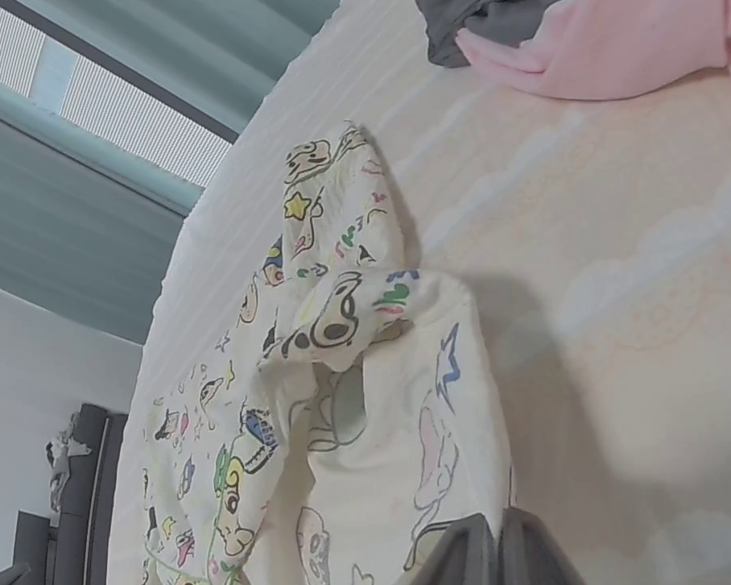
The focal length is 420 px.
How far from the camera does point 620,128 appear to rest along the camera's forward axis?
0.12m

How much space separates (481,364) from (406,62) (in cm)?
31.0

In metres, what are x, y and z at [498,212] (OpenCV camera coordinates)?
(0.053, -0.033, 0.162)

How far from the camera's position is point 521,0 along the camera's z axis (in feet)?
0.54

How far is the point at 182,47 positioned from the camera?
4.323 feet

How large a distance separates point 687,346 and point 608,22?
110 mm

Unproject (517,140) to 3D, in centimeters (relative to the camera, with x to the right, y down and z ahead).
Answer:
(6.5, -6.9, 17.0)

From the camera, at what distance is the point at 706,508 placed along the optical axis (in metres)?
0.07

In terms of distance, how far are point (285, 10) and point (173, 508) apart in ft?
4.56

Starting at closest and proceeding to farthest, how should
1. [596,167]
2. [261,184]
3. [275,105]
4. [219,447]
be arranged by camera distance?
[596,167] → [219,447] → [261,184] → [275,105]

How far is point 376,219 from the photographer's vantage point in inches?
8.67

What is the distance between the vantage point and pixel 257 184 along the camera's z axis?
62.0 cm

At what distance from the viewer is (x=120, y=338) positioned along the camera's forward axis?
252.3 cm

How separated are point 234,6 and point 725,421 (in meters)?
1.58

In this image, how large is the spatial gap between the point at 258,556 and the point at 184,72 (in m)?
1.62

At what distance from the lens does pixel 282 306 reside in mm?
274

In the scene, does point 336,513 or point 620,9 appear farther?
point 336,513

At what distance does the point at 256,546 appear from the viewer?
0.18 meters

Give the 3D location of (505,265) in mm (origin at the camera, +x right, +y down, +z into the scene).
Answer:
(51, -10, 148)

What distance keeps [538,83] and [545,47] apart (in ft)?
0.05

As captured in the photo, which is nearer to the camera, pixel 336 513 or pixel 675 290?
pixel 675 290

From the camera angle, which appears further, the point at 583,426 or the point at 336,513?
the point at 336,513

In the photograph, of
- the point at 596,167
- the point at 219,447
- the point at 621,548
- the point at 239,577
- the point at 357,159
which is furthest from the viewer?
the point at 219,447
